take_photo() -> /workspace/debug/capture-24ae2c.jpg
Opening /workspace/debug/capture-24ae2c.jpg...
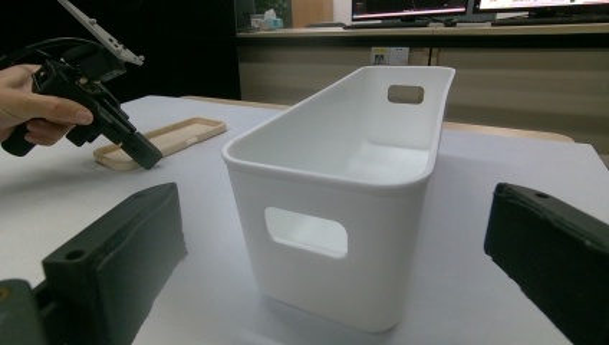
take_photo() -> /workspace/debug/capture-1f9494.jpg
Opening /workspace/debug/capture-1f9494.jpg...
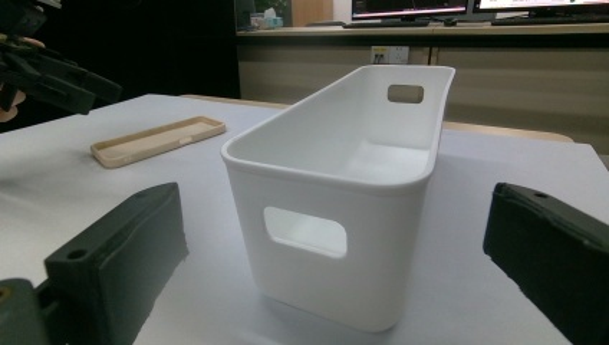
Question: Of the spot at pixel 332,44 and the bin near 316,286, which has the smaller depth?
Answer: The bin near 316,286.

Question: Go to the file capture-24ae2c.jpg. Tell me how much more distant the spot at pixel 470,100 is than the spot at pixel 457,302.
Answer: 1204 mm.

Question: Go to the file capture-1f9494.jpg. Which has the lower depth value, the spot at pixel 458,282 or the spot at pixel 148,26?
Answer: The spot at pixel 458,282.

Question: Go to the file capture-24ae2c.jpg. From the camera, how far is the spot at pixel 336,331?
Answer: 171 mm.

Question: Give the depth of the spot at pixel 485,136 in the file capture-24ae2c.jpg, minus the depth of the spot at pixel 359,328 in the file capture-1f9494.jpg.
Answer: 235 mm.

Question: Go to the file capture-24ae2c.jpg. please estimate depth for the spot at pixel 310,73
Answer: 1651 mm.

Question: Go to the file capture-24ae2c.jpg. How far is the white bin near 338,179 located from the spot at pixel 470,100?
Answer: 1502 mm.

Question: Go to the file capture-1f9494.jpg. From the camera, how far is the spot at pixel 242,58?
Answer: 1794 mm.

